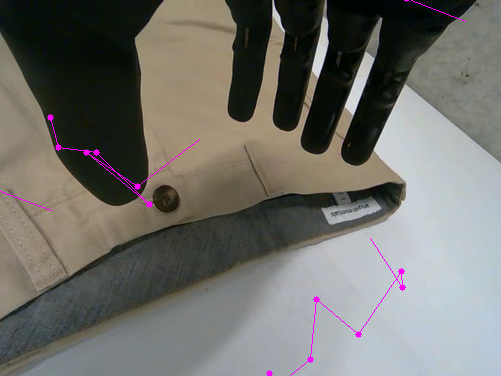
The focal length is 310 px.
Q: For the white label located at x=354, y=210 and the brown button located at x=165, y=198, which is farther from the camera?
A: the white label
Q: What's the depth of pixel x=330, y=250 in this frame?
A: 24.5 cm
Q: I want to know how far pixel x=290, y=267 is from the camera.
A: 21.9 cm
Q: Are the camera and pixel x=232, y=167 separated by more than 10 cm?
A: yes
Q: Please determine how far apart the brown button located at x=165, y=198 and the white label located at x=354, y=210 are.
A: 17.3 cm
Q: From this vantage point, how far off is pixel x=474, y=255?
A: 33.5 cm
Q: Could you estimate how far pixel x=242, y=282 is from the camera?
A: 19.7 cm
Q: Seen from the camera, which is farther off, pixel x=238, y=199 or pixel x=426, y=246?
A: pixel x=426, y=246
